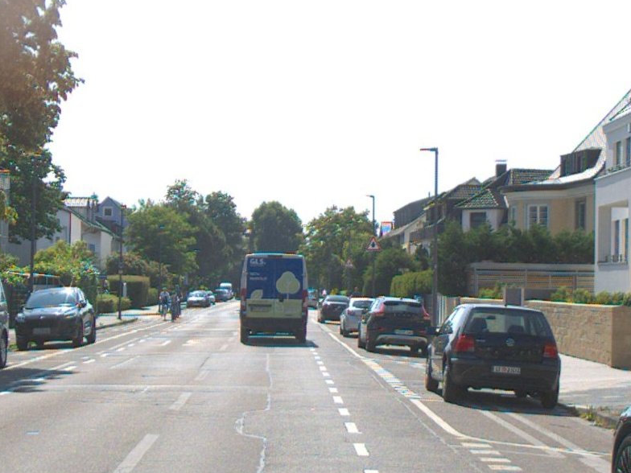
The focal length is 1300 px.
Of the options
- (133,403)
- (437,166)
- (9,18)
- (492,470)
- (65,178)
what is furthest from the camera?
(65,178)

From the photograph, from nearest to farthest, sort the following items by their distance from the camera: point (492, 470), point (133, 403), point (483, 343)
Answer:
point (492, 470)
point (133, 403)
point (483, 343)

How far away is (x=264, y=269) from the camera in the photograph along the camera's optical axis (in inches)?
1510

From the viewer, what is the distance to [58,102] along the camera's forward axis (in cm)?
3077

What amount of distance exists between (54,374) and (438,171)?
66.5ft

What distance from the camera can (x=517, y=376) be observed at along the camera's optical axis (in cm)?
1896

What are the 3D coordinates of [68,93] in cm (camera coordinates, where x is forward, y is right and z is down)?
(3059, -585, -322)

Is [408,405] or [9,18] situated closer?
[408,405]

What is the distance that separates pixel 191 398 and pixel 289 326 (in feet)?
66.0

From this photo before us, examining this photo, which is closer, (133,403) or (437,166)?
(133,403)

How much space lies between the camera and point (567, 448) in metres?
13.7

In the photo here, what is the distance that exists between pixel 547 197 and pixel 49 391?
54937 mm

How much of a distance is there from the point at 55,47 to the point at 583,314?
1408 cm

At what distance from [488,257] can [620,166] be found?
1178cm

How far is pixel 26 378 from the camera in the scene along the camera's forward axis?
2225cm

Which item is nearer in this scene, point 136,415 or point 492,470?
point 492,470

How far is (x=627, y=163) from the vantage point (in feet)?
168

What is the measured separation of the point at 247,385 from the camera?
2060 cm

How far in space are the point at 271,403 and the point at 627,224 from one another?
28928mm

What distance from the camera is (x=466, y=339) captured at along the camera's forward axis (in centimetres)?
1916

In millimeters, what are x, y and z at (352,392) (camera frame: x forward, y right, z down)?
(20193, 564, 2305)

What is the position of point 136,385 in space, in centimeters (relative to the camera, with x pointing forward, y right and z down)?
(2020, -281, 223)

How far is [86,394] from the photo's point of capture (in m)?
18.5
